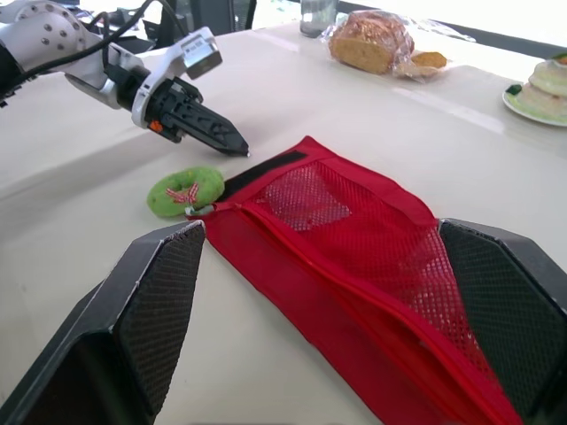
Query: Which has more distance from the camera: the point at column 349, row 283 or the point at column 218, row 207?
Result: The point at column 218, row 207.
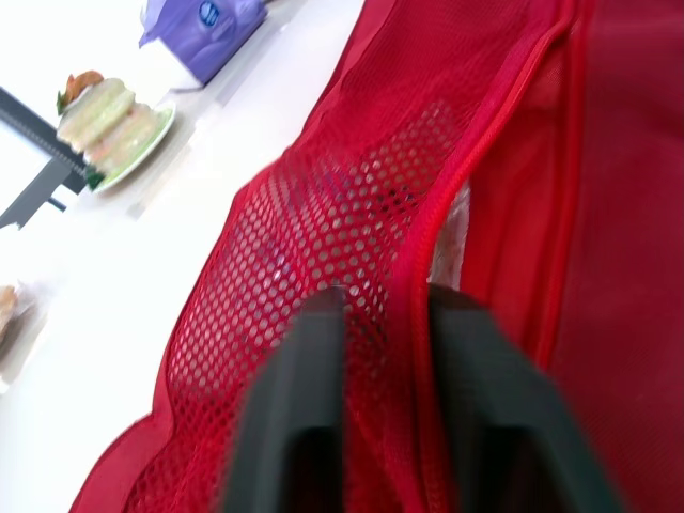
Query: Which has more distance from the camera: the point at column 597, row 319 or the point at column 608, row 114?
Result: The point at column 608, row 114.
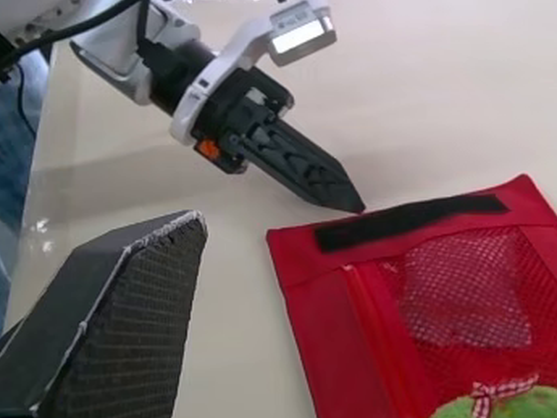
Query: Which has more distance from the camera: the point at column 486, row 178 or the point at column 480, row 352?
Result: The point at column 486, row 178.
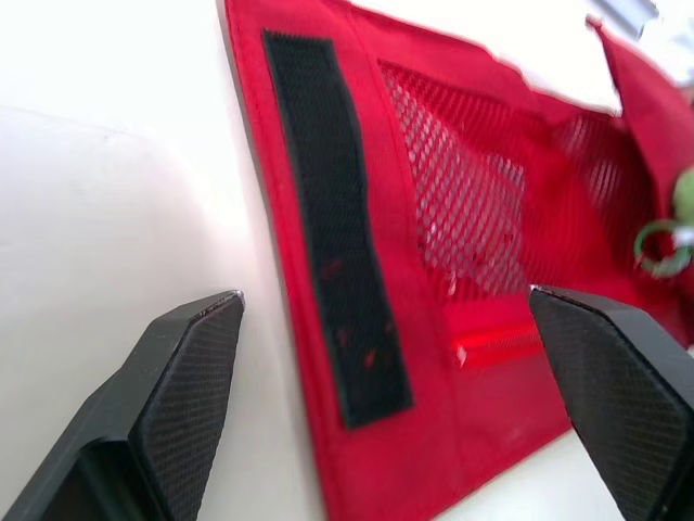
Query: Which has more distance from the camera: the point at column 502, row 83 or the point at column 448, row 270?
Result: The point at column 502, row 83.
